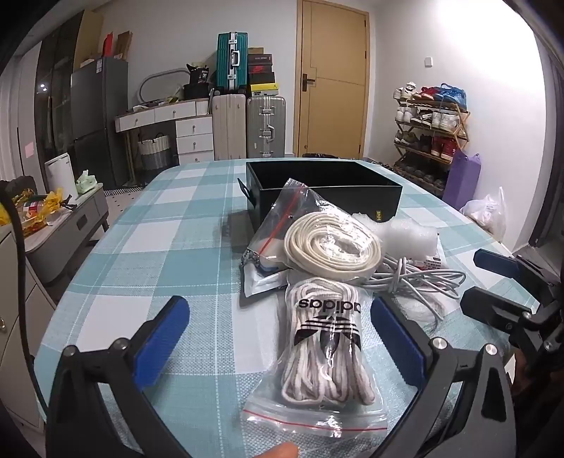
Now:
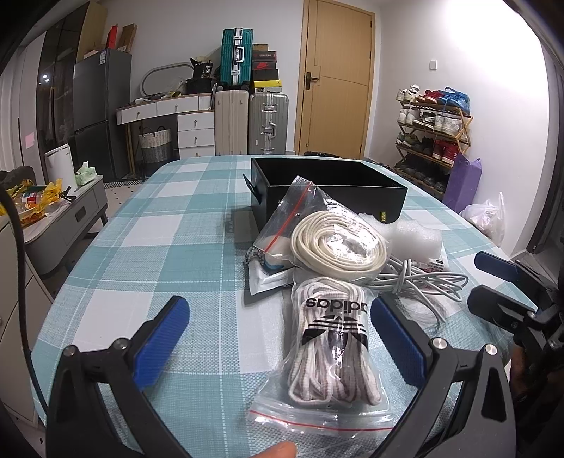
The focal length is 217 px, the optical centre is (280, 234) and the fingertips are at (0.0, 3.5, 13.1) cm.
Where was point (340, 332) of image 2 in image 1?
[332, 332]
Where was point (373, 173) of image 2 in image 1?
[368, 172]
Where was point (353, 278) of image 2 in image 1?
[346, 278]
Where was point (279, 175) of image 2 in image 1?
[274, 178]
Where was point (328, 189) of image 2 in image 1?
[321, 190]
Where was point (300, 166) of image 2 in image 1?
[294, 169]
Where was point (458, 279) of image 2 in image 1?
[455, 276]
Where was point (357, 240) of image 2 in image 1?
[350, 240]
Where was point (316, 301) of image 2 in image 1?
[308, 301]
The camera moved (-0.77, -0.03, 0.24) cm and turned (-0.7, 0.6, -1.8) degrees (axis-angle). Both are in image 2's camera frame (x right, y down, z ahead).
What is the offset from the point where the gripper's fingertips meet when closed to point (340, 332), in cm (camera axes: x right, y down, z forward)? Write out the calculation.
Match in image 1: (332, 332)
Lens distortion: too large to triangulate
Depth ≈ 11.5 cm
Right of the camera ≈ 3.5 cm
Down from the camera ≈ 5.8 cm
Offset = (right, down, depth) - fingertips = (3.5, 5.8, 11.5) - (0.0, 3.5, 13.1) = (3.5, 2.3, -1.6) cm
Would the fingertips close on that exact spot? maybe
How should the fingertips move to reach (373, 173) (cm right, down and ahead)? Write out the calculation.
Match in image 1: (368, 172)
Lens distortion: small
Corrected for the turn = (368, 172) rotated by (0.7, -0.6, 1.8) degrees = (368, 172)
Parallax in x = 368 - 373 = -5 px, too small to triangulate
Depth ≈ 29.8 cm
Right of the camera ≈ 14.2 cm
Down from the camera ≈ -9.3 cm
Offset = (right, down, depth) - fingertips = (14.2, -9.3, 29.8) - (0.0, 3.5, 13.1) = (14.2, -12.8, 16.7) cm
Would the fingertips close on that exact spot? no
